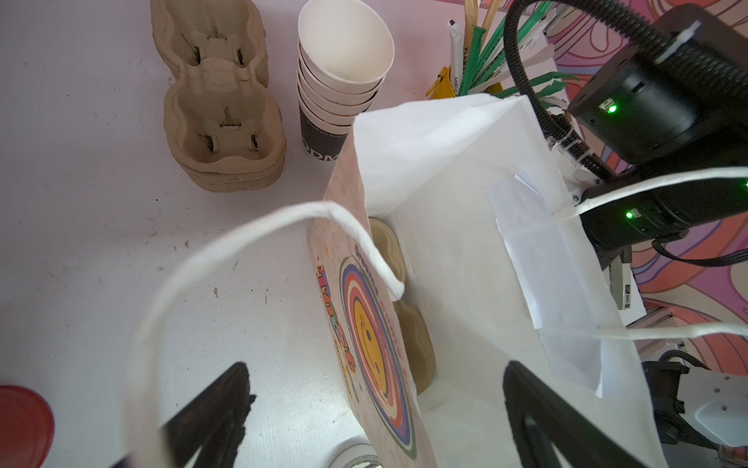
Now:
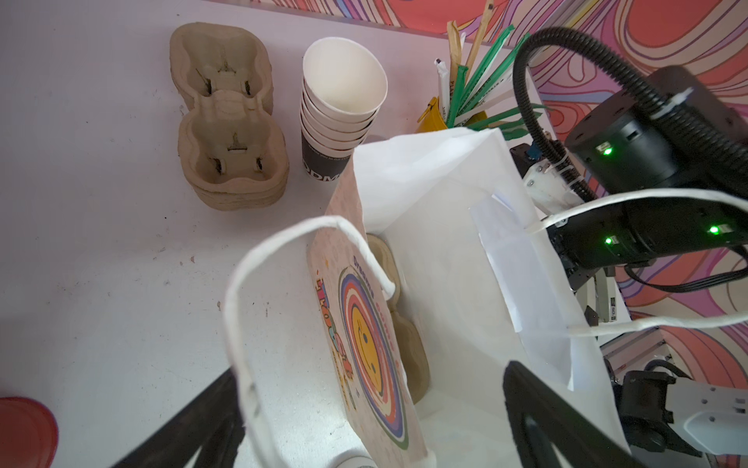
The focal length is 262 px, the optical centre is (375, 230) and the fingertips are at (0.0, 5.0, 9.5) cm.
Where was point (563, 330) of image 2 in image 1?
[593, 330]
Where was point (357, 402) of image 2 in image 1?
[360, 395]
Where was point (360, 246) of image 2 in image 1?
[361, 239]
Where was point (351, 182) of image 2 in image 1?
[352, 159]
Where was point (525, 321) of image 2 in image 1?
[546, 317]
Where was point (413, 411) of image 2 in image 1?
[419, 415]
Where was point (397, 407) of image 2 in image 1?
[404, 415]
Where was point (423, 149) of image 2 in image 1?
[437, 120]
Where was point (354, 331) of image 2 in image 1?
[356, 325]
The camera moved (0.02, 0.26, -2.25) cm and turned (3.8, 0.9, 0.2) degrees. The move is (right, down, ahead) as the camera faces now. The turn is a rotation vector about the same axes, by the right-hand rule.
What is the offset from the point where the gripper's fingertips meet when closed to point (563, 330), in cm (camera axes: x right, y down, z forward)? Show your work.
Same point in image 1: (593, 330)
Lens distortion: small
Without the rotation = (593, 330) rotated by (-3.8, -0.9, -0.2) degrees = (592, 348)
Shift in x = 592 - 563 = 29 px
Pixels from centre = 592 - 375 = 217 px
Depth = (focal length * move right - pixels from centre * move ahead) / shift = (262 * 0.02 - 217 * (-2.25)) / 29 = (5.24 - (-488.25)) / 29 = 493.49 / 29 = 17.0 cm
Right of the camera: about 12.2 cm
Down from the camera: about 6.1 cm
From the fingertips = (right, down, depth) - fingertips = (12.2, 6.1, 17.0) - (0.0, 5.0, 9.5) = (12.2, 1.1, 7.5) cm
Between the fingers? no
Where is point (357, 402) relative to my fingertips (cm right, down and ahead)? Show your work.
Same point in image 1: (360, 395)
Lens distortion: small
Without the rotation = (360, 395) rotated by (-3.8, -0.9, -0.2) degrees = (356, 421)
Shift in y = 421 - 402 = 19 px
Pixels from centre = 421 - 230 = 191 px
Depth = (focal length * move down - pixels from centre * move ahead) / shift = (262 * 0.26 - 191 * (-2.25)) / 19 = (68.12 - (-429.75)) / 19 = 497.87 / 19 = 26.2 cm
Right of the camera: about -1.8 cm
Down from the camera: about 16.1 cm
From the fingertips = (right, down, depth) - fingertips = (-1.8, 16.1, 26.2) - (0.0, 5.0, 9.5) = (-1.8, 11.1, 16.7) cm
Between the fingers? no
